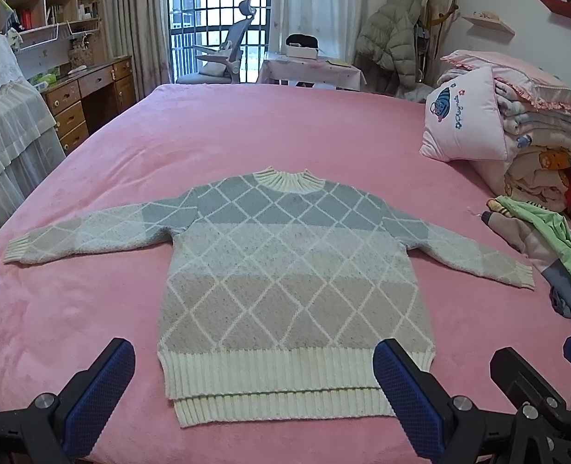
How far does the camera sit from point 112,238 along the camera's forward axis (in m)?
0.470

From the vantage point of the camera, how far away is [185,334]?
34.6 centimetres

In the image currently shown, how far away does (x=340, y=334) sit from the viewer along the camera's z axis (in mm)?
381

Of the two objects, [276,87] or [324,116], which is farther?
[276,87]

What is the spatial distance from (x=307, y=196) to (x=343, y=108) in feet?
2.651

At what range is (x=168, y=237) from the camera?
492 millimetres

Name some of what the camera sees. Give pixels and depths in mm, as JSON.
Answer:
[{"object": "pink bed", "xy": [68, 317], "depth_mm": 331}, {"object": "sweater", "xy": [294, 280], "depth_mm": 448}]

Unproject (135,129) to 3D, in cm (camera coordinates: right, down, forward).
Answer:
(-52.0, -38.4, 86.8)

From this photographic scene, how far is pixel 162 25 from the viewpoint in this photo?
178.6 cm

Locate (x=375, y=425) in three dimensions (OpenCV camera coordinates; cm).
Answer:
(12.1, 23.4, 28.1)

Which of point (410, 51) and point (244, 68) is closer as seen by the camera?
point (410, 51)

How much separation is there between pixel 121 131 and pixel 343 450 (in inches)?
42.59

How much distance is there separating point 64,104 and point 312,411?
6.197 feet

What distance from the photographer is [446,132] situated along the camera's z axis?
0.874 m

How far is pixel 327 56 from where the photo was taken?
1.971 meters

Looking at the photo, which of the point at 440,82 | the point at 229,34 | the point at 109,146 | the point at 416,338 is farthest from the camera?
the point at 229,34

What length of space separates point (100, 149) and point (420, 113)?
5.086 ft

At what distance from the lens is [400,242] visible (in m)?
0.546
